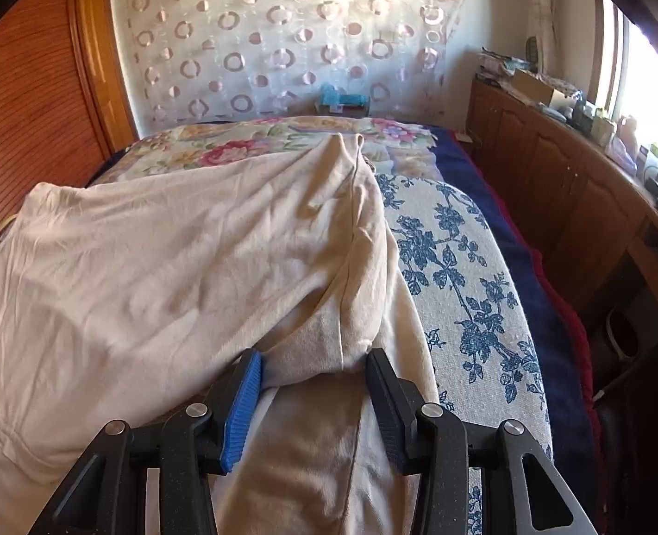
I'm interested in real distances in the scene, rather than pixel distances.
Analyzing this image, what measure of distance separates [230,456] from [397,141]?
1123mm

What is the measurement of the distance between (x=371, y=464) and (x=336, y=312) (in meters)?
0.067

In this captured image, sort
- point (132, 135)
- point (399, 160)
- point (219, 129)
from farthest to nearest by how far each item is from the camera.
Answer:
point (132, 135), point (219, 129), point (399, 160)

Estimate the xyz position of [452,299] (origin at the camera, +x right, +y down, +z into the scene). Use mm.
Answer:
(71, 18, 152)

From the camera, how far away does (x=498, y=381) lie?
0.118 metres

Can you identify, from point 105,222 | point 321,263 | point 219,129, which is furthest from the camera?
point 219,129

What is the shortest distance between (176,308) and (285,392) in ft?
0.257

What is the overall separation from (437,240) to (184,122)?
2180 millimetres

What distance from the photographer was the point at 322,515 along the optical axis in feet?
0.256

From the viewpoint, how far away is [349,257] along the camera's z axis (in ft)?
0.478

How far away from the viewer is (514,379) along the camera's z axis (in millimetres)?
118

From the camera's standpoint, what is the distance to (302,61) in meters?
1.480

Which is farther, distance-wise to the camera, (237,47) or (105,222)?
(237,47)

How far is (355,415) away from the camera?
4.17 inches

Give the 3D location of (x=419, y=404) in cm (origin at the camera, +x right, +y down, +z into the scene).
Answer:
(2.9, 4.3, 8.0)

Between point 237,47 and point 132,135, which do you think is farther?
point 132,135

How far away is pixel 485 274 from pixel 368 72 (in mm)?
1858

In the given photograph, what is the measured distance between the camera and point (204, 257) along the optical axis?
16.9 centimetres

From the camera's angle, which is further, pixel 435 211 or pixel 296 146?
pixel 296 146

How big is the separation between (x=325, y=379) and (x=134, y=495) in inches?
3.54

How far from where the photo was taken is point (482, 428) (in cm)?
7.1

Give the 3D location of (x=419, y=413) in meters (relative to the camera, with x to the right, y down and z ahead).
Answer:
(0.028, 0.043, 0.075)

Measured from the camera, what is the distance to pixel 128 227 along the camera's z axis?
0.195 meters
